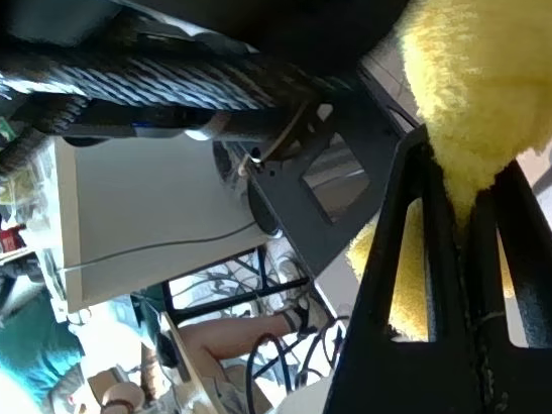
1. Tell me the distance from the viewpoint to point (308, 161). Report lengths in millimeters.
554 mm or so.
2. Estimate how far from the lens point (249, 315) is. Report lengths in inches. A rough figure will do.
It's 98 in away.
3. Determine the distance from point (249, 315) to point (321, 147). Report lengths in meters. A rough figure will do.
Around 2.01 m.
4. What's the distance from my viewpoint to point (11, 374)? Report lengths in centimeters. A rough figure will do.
The camera is 433 cm from point (11, 374).
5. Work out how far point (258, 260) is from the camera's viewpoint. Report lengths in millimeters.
Somewhere near 2536 mm.
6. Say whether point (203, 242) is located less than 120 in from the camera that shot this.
yes
